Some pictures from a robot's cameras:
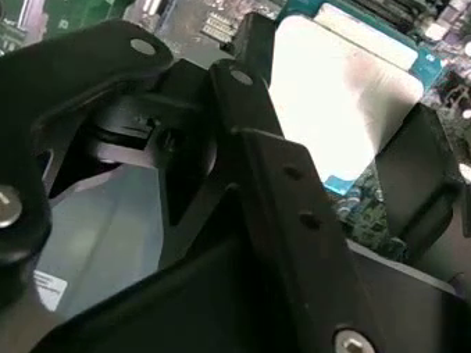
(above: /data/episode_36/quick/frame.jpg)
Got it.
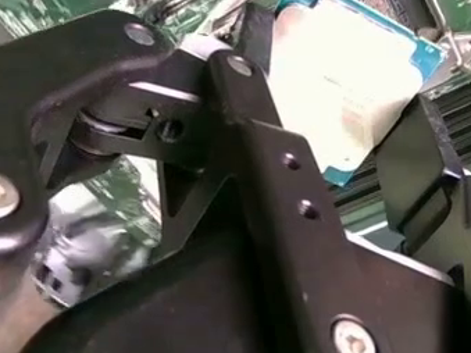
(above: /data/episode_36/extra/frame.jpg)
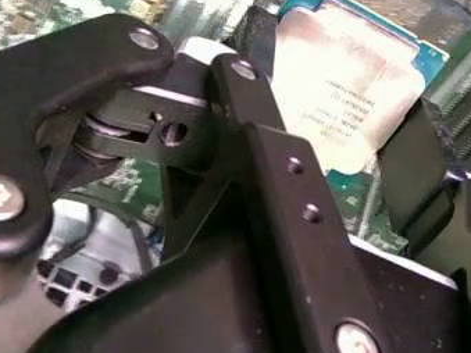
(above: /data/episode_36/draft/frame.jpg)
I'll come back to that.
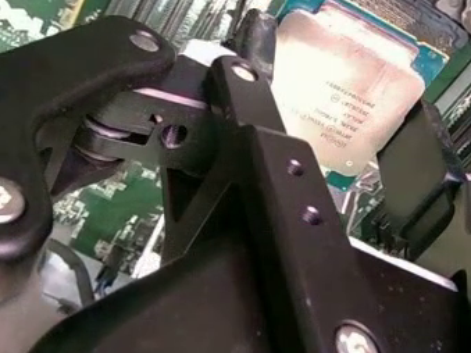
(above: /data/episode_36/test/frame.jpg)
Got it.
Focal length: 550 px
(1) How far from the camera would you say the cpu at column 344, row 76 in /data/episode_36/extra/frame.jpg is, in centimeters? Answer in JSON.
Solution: {"value_cm": 14.6}
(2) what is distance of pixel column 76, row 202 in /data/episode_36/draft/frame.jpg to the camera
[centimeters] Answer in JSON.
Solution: {"value_cm": 27.3}
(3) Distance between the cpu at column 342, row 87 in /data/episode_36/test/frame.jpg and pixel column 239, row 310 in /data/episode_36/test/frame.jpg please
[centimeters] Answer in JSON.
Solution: {"value_cm": 9.1}
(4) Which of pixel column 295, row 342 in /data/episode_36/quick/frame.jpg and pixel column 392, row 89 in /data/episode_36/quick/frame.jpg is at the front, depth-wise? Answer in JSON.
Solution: {"value": "pixel column 295, row 342 in /data/episode_36/quick/frame.jpg"}
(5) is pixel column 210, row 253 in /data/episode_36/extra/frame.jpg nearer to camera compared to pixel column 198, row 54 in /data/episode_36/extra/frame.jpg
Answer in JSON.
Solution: {"value": true}
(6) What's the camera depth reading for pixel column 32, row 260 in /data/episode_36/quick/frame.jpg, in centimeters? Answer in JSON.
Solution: {"value_cm": 6.9}
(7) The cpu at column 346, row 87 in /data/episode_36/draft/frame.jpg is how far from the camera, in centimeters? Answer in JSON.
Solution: {"value_cm": 14.6}
